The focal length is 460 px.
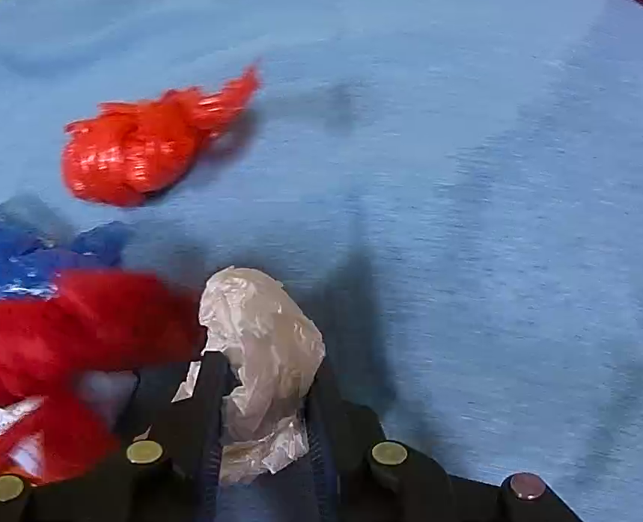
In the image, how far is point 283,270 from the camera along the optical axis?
18.4 centimetres

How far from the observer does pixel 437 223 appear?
17.7 cm

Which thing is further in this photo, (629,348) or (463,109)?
(463,109)

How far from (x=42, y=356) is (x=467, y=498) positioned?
135 millimetres

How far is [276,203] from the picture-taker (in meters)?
0.206

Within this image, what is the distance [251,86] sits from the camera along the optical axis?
18.6 cm

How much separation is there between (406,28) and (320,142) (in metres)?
0.111

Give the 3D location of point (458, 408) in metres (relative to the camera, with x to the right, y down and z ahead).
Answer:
(0.045, 0.048, 0.140)

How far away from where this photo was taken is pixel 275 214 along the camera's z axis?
7.94 inches

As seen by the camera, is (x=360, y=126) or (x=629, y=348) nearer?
(x=629, y=348)

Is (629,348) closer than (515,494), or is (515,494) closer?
(515,494)

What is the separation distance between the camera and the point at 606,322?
142 millimetres

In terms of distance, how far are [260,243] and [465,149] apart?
9.9 cm

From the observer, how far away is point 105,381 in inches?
6.41

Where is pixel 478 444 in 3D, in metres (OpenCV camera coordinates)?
(0.051, 0.058, 0.132)

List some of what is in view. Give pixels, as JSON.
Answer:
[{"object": "crumpled clear plastic bag", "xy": [259, 337]}]

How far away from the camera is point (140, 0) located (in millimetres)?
408

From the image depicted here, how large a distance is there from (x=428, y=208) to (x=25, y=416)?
16.8 centimetres
